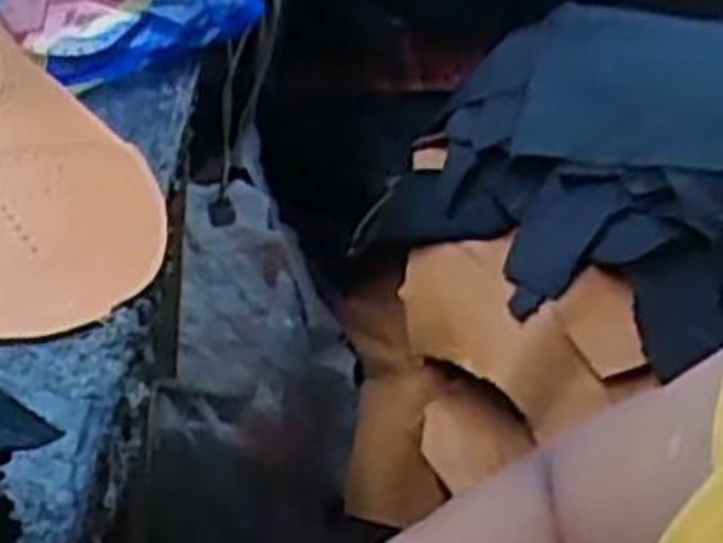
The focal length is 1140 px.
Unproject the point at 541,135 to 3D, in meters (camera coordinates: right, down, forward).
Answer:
(0.138, -0.107, 1.010)

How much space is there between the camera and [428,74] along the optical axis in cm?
186.9

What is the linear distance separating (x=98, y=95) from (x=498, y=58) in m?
0.475

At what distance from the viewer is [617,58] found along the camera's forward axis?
105.0cm

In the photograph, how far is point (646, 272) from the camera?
945 mm

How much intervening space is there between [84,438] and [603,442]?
0.202m

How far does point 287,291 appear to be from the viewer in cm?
136.2

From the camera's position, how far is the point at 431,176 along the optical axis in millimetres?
1040

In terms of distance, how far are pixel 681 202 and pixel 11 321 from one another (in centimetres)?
59.6

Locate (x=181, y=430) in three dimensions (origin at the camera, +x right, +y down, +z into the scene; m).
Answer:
(-0.182, 0.160, 1.146)

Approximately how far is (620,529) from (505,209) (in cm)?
71.3

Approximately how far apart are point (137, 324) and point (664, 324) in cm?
53.0

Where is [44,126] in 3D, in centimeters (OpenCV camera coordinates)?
(-16.8, -7.8, 59.7)

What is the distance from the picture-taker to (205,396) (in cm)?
120.1

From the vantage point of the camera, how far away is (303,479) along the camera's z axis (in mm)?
1280

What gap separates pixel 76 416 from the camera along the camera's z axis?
1.507 ft

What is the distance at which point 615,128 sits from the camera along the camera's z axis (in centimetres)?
100.4
